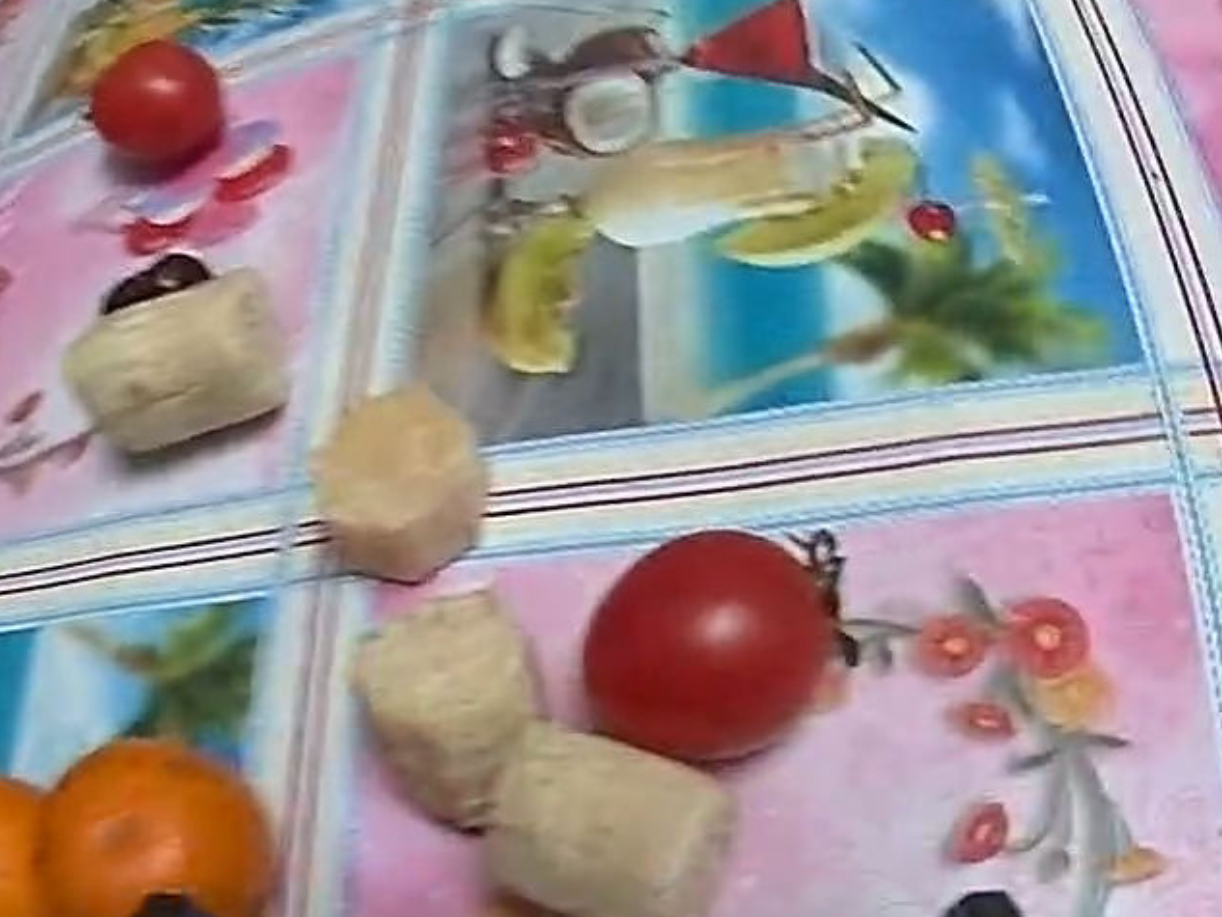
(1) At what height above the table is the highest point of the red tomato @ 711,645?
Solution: About 2.5 cm.
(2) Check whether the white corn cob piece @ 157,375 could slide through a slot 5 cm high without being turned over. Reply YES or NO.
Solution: YES.
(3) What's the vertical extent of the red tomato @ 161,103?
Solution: About 2.7 cm.
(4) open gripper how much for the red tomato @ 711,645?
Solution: About 3.0 cm.
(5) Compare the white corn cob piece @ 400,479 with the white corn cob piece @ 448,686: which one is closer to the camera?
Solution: The white corn cob piece @ 448,686.
